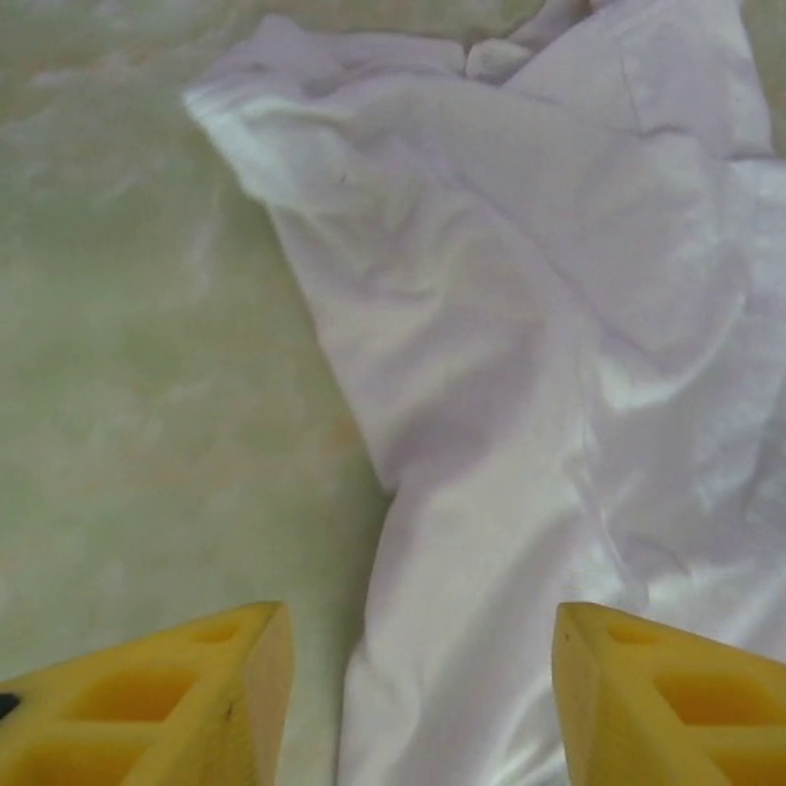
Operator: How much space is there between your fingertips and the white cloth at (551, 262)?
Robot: Distance is 20.5 centimeters.
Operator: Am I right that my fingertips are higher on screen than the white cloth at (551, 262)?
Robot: No.
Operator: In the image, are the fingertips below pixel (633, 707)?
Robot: No.
